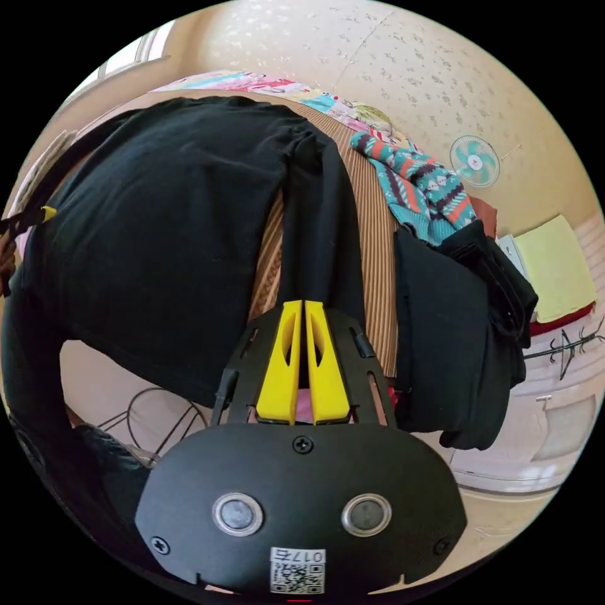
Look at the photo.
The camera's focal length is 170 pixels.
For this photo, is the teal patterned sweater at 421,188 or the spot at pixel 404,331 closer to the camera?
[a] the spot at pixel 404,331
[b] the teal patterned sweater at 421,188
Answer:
a
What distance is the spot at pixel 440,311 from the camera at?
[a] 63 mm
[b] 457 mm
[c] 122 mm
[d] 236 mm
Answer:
d
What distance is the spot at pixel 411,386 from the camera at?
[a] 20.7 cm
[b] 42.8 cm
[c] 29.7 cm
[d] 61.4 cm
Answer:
a
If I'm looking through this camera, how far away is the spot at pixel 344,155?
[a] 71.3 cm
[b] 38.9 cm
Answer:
b
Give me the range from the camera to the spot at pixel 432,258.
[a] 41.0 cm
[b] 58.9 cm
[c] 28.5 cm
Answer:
c
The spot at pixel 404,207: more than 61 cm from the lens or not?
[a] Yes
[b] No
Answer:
b
